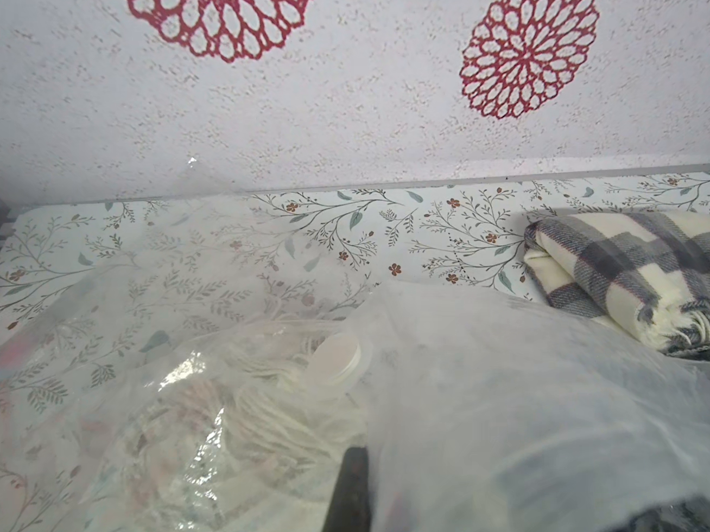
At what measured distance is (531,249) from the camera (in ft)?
1.452

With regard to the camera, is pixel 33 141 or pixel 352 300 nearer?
pixel 352 300

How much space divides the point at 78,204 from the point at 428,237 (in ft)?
1.560

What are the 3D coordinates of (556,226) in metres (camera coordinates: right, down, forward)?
(0.238, -0.044, 0.411)

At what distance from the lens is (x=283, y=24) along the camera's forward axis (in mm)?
397

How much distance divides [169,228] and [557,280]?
0.492 metres

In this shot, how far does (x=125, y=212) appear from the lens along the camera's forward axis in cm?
51.4

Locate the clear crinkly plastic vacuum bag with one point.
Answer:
(502, 388)

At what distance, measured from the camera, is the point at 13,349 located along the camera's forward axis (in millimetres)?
415

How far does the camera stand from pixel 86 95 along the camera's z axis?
0.434 meters

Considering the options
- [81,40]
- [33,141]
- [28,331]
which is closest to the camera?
[81,40]

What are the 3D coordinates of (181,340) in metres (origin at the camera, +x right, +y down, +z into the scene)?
(-0.186, 0.075, 0.411)

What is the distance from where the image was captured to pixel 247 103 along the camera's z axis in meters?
0.461

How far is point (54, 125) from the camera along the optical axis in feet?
1.502

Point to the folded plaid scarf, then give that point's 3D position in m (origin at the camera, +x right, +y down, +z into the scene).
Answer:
[660,269], at (0.320, 0.003, 0.358)

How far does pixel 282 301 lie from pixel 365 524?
370mm

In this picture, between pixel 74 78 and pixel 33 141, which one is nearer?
pixel 74 78

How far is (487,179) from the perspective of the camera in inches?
21.61

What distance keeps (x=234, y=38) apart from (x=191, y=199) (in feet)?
0.698
